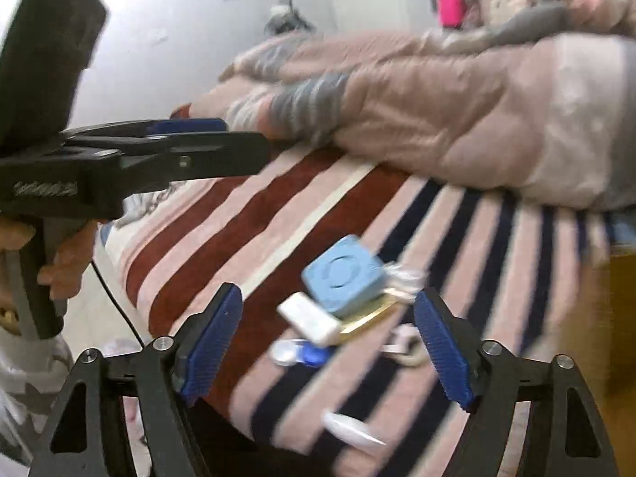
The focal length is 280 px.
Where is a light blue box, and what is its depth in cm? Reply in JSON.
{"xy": [344, 278], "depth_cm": 30.7}
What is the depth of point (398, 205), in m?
0.431
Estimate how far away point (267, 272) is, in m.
0.376
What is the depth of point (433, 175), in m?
0.458
